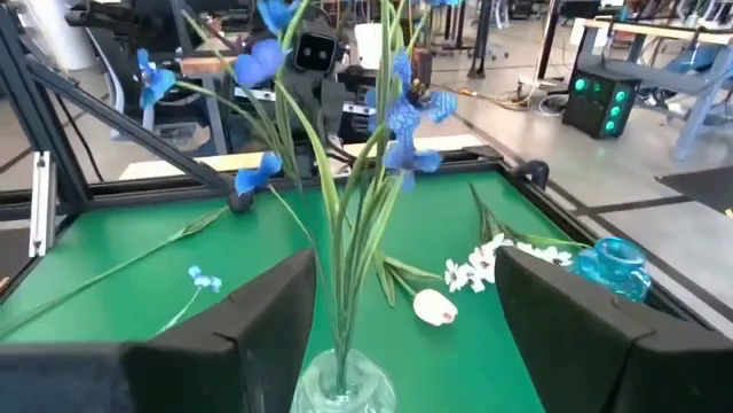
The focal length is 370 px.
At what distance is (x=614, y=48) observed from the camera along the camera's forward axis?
3.345 meters

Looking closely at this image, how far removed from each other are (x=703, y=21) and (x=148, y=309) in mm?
3659

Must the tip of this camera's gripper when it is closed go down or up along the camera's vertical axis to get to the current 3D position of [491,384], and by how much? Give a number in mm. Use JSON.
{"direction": "down", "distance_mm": 144}

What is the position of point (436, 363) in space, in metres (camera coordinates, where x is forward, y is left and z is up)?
(0.354, -0.069, -0.150)

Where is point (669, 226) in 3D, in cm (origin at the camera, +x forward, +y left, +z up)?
(199.9, -165.5, -11.4)

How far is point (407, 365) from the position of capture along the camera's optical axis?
0.353 m

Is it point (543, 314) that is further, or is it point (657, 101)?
point (657, 101)

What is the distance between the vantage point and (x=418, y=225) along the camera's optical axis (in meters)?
0.551

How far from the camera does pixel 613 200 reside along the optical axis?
223.1 centimetres

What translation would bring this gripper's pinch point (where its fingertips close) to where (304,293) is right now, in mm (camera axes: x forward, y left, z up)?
(-19, 25, -3)

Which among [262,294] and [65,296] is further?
[65,296]

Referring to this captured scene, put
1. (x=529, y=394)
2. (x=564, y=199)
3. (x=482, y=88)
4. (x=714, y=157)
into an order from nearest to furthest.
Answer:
1. (x=529, y=394)
2. (x=564, y=199)
3. (x=714, y=157)
4. (x=482, y=88)

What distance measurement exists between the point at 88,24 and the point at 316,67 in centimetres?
156.0

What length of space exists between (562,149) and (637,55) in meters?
1.357

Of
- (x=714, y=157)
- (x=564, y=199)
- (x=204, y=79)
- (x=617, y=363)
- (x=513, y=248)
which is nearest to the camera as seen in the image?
(x=617, y=363)

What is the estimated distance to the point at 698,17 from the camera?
2.597 meters

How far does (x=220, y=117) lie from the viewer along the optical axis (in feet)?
6.177

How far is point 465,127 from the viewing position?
323.3 cm

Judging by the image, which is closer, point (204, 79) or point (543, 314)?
point (543, 314)

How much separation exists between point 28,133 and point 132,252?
0.238 m

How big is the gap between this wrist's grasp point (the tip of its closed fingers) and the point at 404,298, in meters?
0.330

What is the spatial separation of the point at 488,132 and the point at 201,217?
2.967m

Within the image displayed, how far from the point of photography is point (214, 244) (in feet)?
1.689

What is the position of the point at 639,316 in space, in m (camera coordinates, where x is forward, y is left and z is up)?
(0.066, -0.049, -0.020)

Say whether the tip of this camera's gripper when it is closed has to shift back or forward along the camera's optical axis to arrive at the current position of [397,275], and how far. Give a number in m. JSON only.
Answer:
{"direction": "forward", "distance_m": 0.343}

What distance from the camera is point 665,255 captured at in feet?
5.889

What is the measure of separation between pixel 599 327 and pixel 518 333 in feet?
0.096
